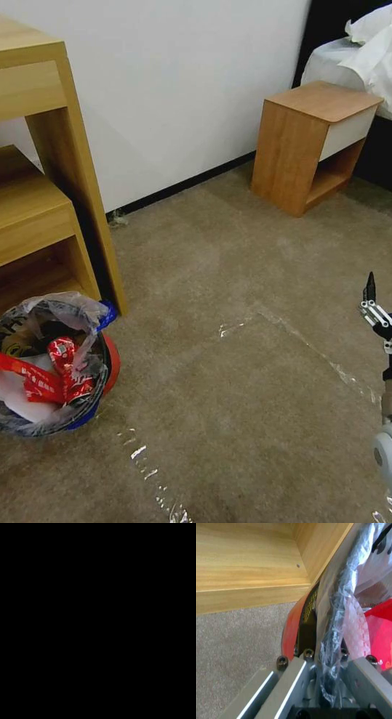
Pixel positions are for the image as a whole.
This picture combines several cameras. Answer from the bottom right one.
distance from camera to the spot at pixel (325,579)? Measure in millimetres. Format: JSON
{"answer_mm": 105}

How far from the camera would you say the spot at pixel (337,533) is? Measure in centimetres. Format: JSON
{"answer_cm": 39.6}

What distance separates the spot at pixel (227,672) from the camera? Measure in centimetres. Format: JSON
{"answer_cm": 38.0}

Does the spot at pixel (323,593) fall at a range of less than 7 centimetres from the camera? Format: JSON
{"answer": false}

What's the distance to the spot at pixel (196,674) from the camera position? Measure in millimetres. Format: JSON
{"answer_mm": 351}

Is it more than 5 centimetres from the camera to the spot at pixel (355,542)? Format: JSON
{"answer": true}

